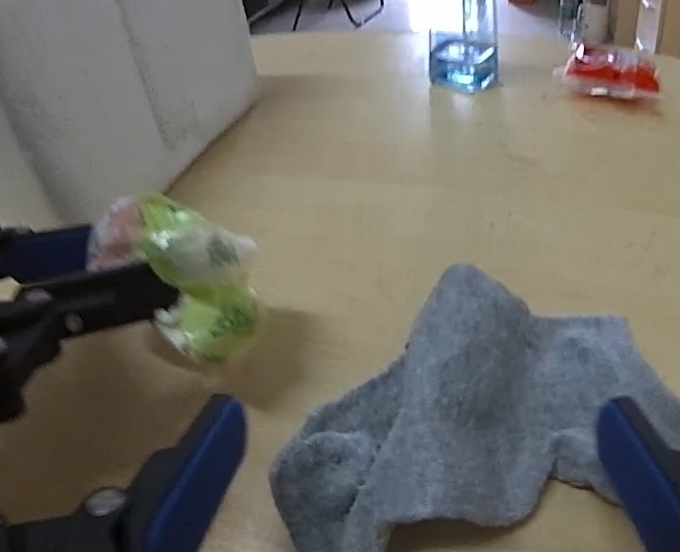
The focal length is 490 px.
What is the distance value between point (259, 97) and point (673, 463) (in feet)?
1.105

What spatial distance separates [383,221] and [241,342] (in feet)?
0.328

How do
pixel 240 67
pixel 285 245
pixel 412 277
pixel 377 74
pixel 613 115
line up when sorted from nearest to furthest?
pixel 412 277 < pixel 285 245 < pixel 613 115 < pixel 240 67 < pixel 377 74

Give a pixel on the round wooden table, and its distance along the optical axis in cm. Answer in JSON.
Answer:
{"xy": [658, 243], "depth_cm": 18.2}

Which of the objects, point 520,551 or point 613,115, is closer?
point 520,551

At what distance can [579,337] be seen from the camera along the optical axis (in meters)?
0.149

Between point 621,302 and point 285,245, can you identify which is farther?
point 285,245

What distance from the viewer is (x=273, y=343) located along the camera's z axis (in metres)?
0.184

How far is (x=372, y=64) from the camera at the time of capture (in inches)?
13.59

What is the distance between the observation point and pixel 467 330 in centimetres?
12.9

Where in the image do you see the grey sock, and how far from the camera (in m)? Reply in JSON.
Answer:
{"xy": [466, 426], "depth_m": 0.117}

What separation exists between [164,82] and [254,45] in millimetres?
209

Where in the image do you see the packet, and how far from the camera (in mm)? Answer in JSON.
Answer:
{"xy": [189, 273], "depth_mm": 135}

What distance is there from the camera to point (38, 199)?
8.21 inches

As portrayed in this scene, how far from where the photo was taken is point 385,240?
0.697ft

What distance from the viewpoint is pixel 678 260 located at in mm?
173

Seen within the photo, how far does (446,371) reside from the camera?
12.0cm

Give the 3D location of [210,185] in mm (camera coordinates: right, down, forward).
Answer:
(-74, -50, 266)

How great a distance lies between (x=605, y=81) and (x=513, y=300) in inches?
7.80

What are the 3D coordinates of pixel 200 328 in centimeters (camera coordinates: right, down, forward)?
(-4.2, 1.5, 14.0)
